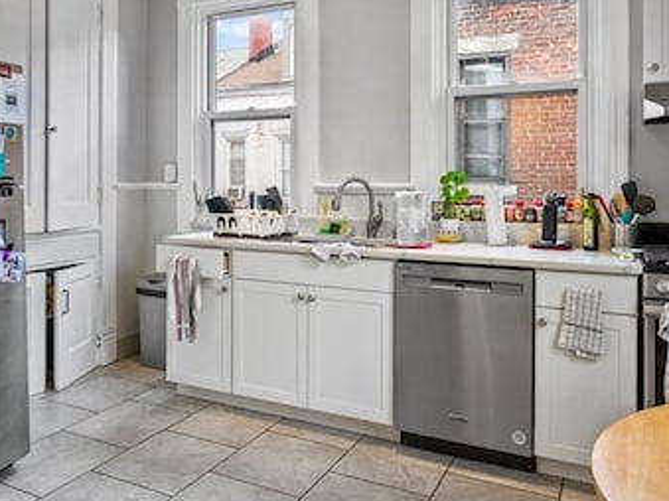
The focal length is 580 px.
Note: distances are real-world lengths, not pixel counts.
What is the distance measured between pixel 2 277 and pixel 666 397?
259 centimetres

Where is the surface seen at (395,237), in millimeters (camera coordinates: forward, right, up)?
(3196, 336, 81)

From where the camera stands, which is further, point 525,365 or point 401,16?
point 401,16

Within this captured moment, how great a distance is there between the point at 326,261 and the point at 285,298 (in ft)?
1.05

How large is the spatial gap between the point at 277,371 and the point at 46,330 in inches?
58.6

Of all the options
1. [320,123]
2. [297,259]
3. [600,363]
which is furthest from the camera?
[320,123]

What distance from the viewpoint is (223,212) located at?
339 centimetres

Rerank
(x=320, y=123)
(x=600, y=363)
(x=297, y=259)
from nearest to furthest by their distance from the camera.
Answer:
(x=600, y=363) < (x=297, y=259) < (x=320, y=123)

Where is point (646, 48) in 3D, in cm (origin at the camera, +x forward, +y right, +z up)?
(240, 132, 86)

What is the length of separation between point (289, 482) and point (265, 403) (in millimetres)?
741

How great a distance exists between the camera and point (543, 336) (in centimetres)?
245

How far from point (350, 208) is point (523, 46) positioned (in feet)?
4.35

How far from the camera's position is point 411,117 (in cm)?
324

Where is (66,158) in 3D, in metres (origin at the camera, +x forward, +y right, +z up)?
(3.51, -1.66, 0.57)

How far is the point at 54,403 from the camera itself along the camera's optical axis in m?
3.31

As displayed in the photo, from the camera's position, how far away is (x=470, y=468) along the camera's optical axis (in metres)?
2.63

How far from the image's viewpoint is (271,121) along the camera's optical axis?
3.77 m

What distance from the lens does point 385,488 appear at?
8.09 ft

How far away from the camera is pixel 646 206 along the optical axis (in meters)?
2.65

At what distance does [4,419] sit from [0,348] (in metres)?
0.30

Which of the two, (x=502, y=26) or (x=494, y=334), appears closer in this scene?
(x=494, y=334)

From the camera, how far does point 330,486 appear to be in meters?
2.48

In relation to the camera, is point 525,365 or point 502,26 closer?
point 525,365
